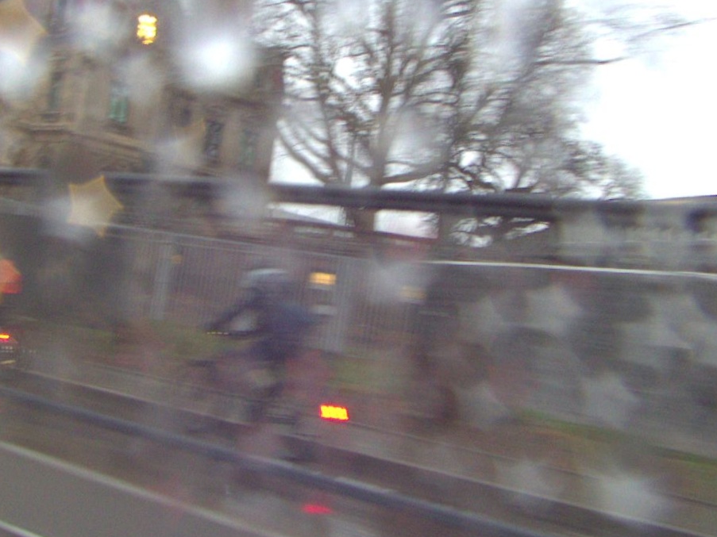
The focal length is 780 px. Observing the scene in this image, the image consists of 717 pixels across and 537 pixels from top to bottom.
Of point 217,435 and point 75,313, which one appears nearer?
point 217,435

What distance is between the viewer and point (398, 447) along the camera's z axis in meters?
8.51

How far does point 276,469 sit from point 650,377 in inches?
215

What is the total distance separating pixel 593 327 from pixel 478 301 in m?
1.74

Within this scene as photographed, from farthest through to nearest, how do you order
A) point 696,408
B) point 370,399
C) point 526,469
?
1. point 370,399
2. point 696,408
3. point 526,469

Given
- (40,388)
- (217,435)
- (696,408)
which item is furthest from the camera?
(696,408)

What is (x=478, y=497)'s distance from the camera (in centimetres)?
728

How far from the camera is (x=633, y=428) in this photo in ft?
33.3

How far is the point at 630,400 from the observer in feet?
33.6

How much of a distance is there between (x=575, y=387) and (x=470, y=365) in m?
1.93

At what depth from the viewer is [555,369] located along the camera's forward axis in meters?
11.3

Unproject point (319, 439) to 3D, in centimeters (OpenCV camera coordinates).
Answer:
(-36, 150, 706)

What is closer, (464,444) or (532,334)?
(464,444)

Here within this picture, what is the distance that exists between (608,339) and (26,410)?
9025 millimetres

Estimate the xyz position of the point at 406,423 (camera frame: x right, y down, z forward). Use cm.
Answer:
(60, 189, 986)

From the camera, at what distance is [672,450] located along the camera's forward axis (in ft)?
31.6

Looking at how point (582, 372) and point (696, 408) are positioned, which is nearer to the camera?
point (696, 408)

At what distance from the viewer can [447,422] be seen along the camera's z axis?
9.67 metres

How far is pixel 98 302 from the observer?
1382 cm

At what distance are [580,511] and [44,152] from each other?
48.7 m

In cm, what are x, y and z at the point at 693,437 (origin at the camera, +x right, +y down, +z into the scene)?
(395, 196, 969)

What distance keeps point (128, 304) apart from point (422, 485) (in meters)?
7.81

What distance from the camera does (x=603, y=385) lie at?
417 inches
